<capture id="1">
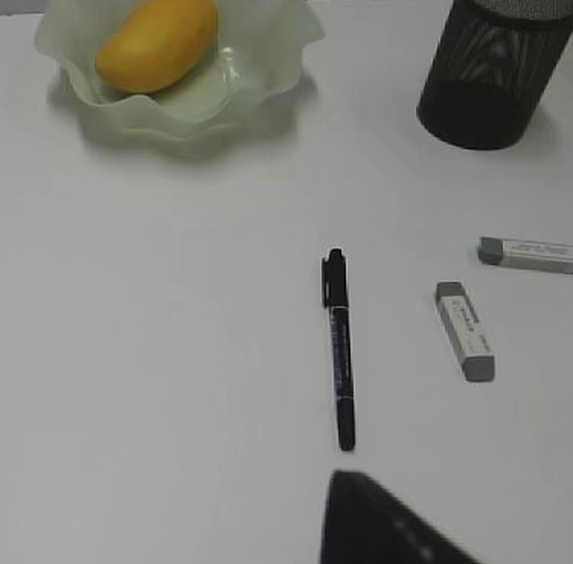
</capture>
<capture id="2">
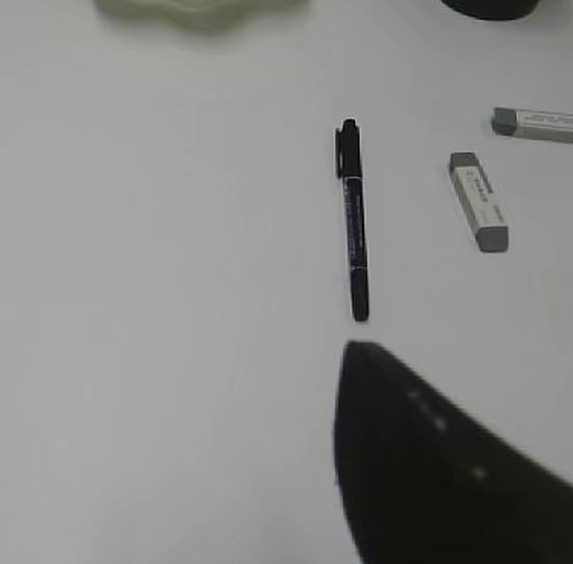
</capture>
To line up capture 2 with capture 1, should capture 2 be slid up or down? down
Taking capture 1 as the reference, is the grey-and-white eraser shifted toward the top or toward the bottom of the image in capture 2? toward the top
